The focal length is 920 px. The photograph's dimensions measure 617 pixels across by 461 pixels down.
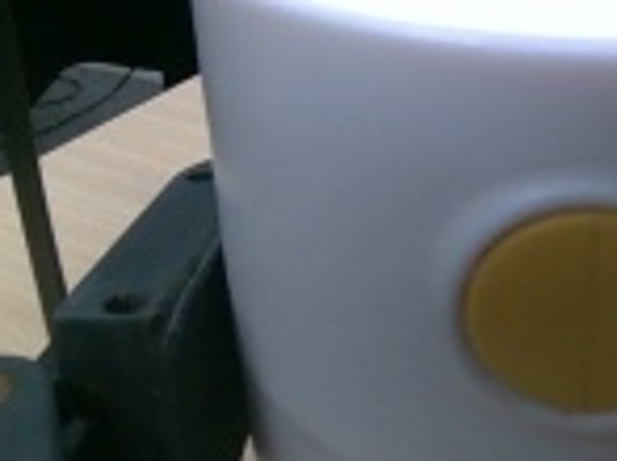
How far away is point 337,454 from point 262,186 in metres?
0.022

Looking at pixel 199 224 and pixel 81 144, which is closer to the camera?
pixel 199 224

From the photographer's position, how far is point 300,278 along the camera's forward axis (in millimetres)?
65

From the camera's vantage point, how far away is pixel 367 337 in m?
0.063

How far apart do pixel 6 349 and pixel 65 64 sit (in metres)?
1.231

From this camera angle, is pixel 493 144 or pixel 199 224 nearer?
pixel 493 144

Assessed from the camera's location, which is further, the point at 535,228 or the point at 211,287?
the point at 211,287

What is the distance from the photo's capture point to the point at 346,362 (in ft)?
0.214

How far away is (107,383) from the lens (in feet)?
0.243

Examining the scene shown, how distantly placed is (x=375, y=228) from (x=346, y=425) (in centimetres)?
1.8

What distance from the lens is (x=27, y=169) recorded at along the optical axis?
11.72 inches

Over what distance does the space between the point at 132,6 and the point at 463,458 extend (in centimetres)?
158.0

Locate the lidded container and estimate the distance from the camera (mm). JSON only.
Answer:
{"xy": [602, 261], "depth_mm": 53}

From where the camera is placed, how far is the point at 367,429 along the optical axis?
67 mm

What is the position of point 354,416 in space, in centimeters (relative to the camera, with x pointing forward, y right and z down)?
(6.7, 0.4, 1.3)

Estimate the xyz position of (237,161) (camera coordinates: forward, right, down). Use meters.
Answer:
(0.066, -0.005, -0.005)

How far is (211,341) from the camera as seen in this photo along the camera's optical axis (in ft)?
0.267

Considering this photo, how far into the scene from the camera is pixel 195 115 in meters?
0.600
